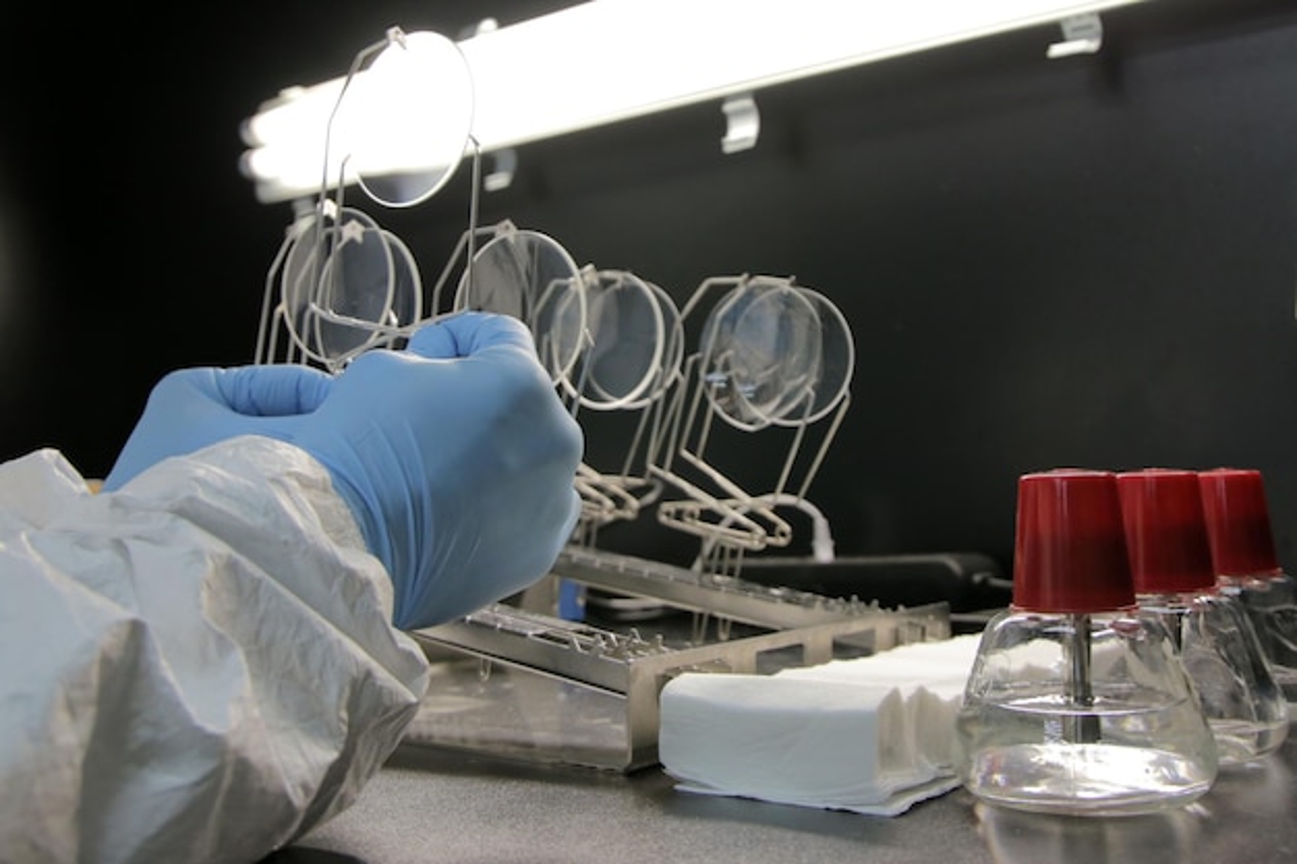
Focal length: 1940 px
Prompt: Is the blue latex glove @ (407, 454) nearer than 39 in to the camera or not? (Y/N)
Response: Y.

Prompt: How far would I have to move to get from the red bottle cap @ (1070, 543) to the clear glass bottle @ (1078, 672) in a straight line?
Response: 1.4 in.

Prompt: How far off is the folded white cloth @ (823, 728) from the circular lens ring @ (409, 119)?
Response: 9.7 in.

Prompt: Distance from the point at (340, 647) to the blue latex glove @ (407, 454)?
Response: 3.0 in.

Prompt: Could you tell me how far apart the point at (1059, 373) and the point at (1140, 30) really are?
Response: 5.6 in.

